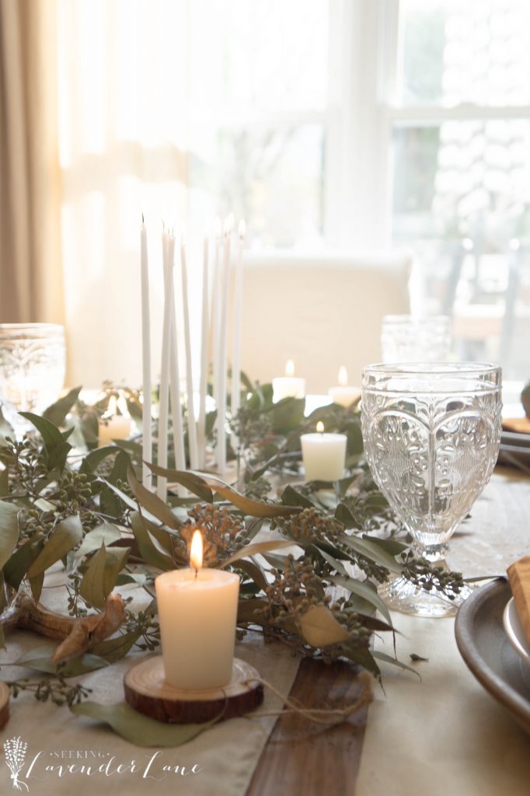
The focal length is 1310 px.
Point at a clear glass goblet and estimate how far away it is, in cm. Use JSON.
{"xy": [430, 458], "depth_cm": 83.1}
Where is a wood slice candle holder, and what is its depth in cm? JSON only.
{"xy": [190, 703], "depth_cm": 62.6}
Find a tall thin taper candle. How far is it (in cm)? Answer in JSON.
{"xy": [144, 361], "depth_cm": 93.8}
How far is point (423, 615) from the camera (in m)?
0.791
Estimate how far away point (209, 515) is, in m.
0.718
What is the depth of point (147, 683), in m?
0.641
